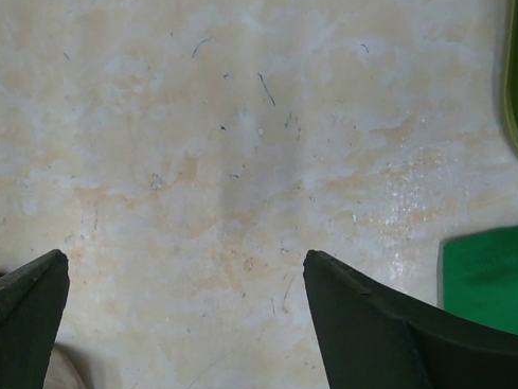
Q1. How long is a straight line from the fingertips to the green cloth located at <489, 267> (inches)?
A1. 7.8

